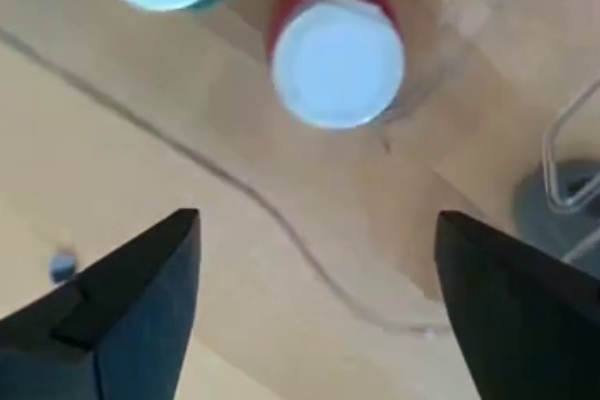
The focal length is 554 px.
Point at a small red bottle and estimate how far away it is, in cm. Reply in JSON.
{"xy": [338, 61], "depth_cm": 11.2}
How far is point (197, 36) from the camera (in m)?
0.22
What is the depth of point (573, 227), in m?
0.21
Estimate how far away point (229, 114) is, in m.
0.23
